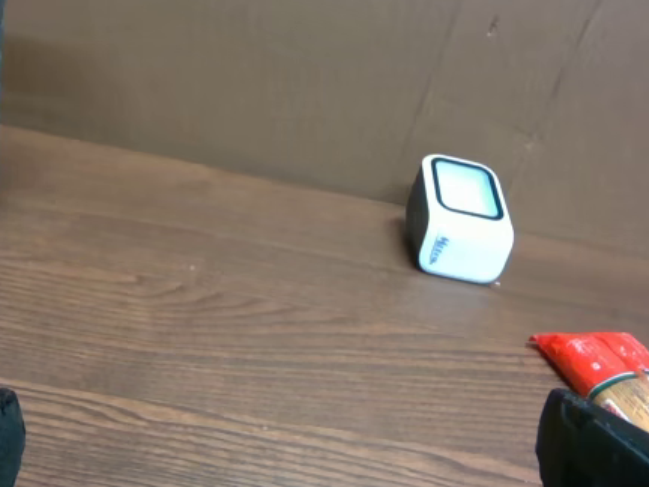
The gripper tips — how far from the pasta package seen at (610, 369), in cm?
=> 37.6
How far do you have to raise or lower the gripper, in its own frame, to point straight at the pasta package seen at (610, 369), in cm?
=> down by 17.3
